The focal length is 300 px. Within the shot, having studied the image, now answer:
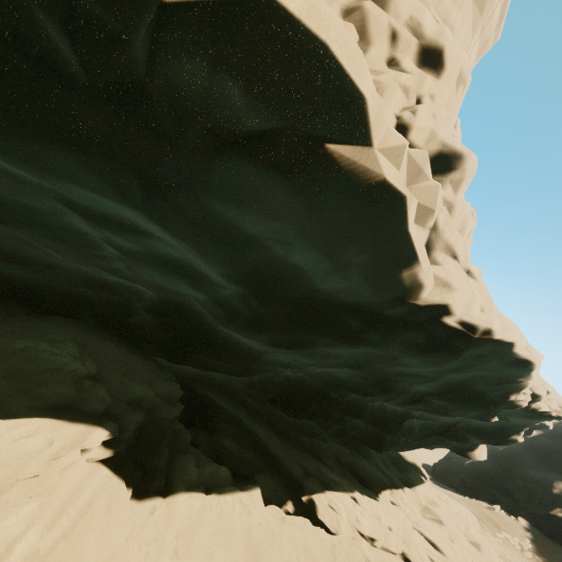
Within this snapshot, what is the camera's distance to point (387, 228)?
4272mm

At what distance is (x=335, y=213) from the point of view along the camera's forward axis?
12.5 feet

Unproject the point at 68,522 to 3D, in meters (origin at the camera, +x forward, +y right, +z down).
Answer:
(4.62, -3.33, 3.79)

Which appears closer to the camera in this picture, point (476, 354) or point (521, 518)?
point (476, 354)

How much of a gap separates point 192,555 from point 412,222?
296 inches

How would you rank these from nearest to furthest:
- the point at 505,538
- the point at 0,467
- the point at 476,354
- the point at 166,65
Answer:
the point at 166,65, the point at 0,467, the point at 476,354, the point at 505,538

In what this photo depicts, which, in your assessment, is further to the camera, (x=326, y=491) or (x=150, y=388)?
(x=326, y=491)

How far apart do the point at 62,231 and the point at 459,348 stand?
817 centimetres

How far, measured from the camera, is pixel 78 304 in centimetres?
1076

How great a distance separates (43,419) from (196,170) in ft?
16.8

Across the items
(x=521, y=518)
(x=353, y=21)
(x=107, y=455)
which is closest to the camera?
(x=107, y=455)

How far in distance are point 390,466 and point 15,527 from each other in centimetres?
2122

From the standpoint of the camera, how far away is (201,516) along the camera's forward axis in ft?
22.0

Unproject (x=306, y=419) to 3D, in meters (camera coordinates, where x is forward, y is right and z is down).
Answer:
(13.69, 1.16, 6.33)

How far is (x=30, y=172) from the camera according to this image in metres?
3.30

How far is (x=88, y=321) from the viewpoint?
37.2 ft

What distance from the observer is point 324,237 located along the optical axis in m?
4.34

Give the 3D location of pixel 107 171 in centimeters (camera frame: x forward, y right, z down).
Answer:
(310, -176, -111)

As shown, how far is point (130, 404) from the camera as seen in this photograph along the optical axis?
7.20m

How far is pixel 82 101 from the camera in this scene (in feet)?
8.25

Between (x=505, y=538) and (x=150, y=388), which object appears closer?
(x=150, y=388)

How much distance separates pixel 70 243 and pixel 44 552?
4.86 m

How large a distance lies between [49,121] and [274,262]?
349 centimetres
